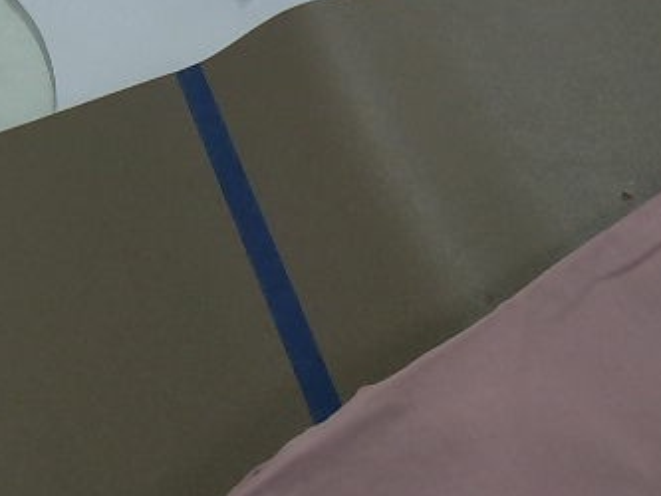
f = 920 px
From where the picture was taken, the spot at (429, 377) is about 11.4 inches away.
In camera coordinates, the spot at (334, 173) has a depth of 13.0 inches.
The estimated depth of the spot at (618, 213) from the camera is 12.5 inches.
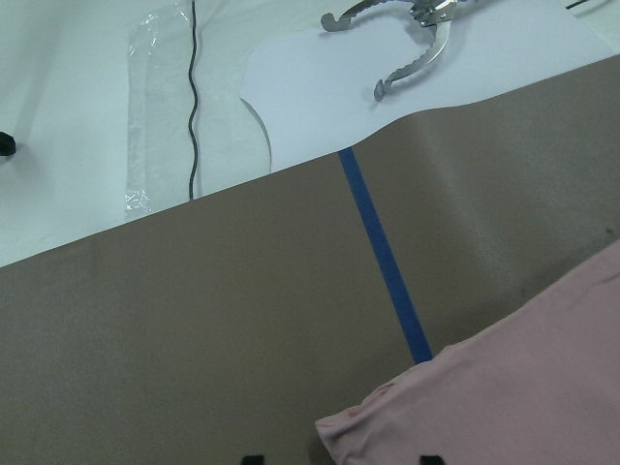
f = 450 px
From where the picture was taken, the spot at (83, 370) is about 11.1 inches away.
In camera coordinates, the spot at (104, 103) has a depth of 22.0 inches.
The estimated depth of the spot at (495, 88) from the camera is 17.1 inches.
